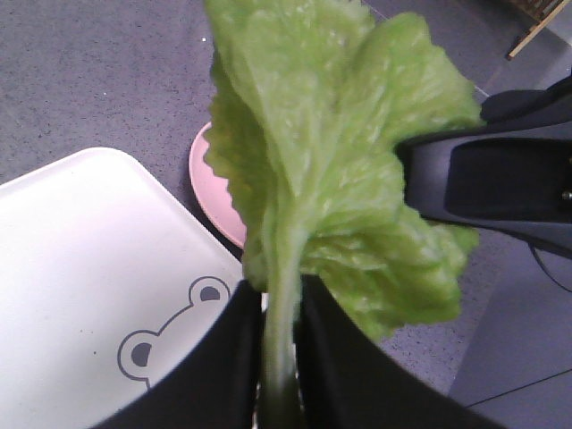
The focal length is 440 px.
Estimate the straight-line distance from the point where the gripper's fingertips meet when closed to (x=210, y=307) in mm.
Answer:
259

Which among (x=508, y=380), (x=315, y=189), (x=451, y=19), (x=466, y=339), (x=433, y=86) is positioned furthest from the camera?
(x=508, y=380)

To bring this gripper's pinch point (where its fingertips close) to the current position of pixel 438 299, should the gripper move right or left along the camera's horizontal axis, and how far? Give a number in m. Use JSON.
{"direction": "right", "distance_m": 0.045}

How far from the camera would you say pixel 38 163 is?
0.396 meters

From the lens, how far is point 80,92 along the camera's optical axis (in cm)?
46.7

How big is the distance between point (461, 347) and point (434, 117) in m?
0.380

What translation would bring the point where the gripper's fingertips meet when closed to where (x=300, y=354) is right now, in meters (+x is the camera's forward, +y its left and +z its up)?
(-0.022, -0.005, -0.005)

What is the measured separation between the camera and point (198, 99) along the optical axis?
526 mm

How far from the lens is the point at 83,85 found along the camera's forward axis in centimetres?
47.6

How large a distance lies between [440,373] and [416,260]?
1.147ft

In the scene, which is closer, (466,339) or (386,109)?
(386,109)

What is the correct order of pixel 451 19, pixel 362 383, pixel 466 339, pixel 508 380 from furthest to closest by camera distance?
pixel 508 380, pixel 451 19, pixel 466 339, pixel 362 383

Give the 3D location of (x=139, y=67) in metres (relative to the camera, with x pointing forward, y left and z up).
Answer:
(0.526, 0.161, 0.152)

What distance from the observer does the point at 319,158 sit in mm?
109

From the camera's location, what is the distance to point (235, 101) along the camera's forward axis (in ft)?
0.394

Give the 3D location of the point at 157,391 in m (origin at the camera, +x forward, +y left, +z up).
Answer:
(0.068, 0.018, -0.030)

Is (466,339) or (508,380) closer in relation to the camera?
(466,339)

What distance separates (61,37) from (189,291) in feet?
1.131

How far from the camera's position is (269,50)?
0.114m

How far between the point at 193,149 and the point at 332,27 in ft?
1.048

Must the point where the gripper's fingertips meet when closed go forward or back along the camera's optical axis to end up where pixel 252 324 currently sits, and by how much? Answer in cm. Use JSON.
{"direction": "back", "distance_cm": 2.9}

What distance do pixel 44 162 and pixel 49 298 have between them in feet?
0.443

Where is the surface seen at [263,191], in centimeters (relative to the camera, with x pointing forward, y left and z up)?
(11.9, 0.3, 0.1)

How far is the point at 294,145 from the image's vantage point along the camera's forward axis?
0.109m

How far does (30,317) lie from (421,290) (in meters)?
0.290

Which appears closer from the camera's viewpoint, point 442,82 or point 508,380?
point 442,82

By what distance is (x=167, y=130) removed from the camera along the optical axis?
0.475m
